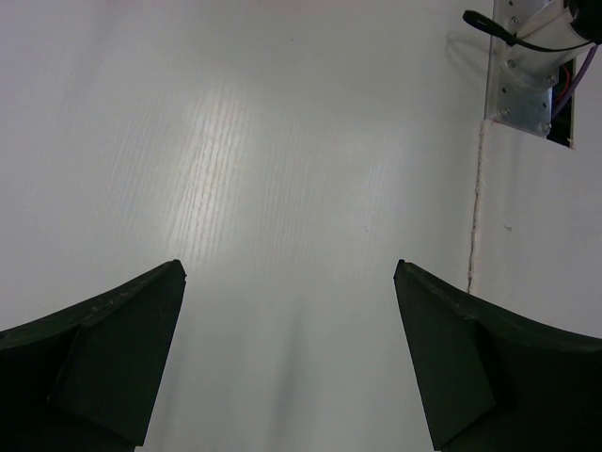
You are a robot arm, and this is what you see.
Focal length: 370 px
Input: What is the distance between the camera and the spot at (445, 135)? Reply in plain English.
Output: Judging by eye, the spot at (445, 135) is 0.409 metres from the camera.
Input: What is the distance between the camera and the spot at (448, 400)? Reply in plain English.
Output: Judging by eye, the spot at (448, 400) is 0.099 metres from the camera.
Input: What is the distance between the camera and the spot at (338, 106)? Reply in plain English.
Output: Judging by eye, the spot at (338, 106) is 0.378 metres from the camera.
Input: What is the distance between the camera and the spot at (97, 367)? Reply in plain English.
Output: Judging by eye, the spot at (97, 367) is 0.090 metres from the camera.
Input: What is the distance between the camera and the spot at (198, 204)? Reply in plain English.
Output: Judging by eye, the spot at (198, 204) is 0.326 metres from the camera.
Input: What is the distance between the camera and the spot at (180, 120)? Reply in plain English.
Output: Judging by eye, the spot at (180, 120) is 0.333 metres from the camera.
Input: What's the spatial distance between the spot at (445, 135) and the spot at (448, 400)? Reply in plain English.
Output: The distance separating the spot at (445, 135) and the spot at (448, 400) is roughly 0.364 metres.
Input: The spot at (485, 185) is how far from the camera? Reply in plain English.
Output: The picture puts the spot at (485, 185) at a depth of 0.409 metres.
